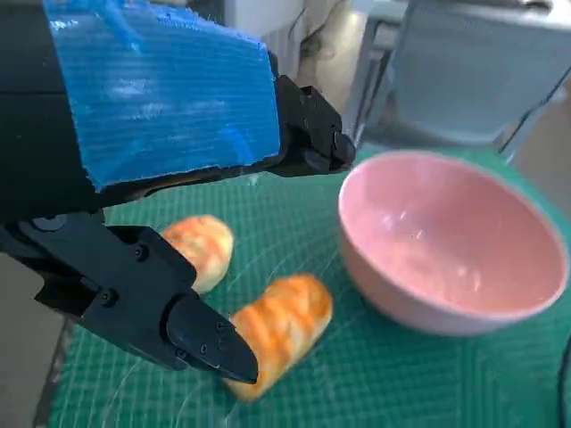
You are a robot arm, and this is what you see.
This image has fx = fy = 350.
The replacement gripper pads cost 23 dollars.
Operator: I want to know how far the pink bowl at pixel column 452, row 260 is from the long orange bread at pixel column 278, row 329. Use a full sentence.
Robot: Going straight from the pink bowl at pixel column 452, row 260 to the long orange bread at pixel column 278, row 329 covers 20.5 centimetres.
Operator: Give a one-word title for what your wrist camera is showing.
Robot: Bakery
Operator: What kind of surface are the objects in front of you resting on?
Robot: A green mat with grid lines
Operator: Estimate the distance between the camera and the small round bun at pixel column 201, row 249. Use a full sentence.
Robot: Seen from the camera, the small round bun at pixel column 201, row 249 lies at a depth of 31.7 centimetres.
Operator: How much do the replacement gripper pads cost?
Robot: The replacement gripper pads cost 23 dollars.
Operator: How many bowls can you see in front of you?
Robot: You can see one bowl.
